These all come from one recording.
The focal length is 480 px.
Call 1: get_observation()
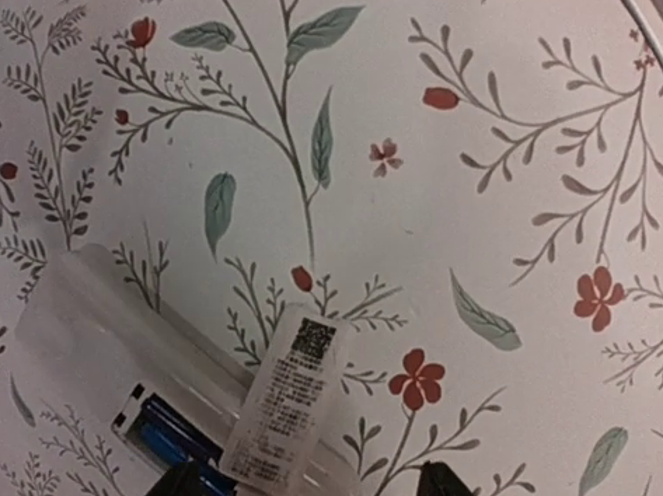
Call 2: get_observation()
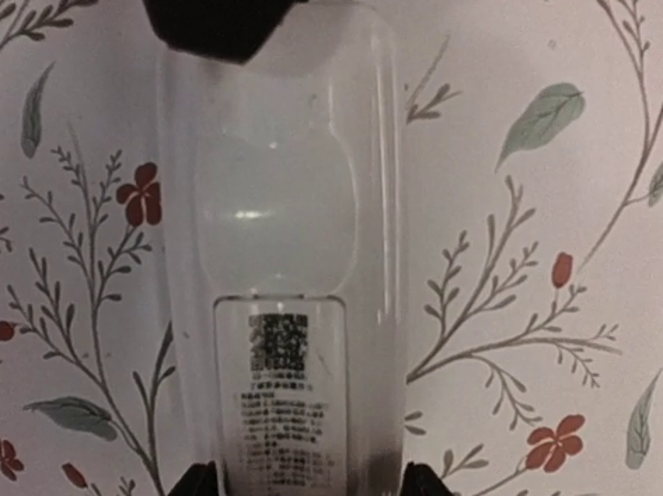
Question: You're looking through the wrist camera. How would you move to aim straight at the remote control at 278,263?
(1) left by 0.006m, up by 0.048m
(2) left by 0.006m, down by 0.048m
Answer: (1)

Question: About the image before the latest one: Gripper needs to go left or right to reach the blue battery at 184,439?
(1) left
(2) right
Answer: (1)

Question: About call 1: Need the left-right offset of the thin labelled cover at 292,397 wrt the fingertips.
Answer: left by 0.005m

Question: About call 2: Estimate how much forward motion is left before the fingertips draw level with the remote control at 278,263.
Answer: 0.013m

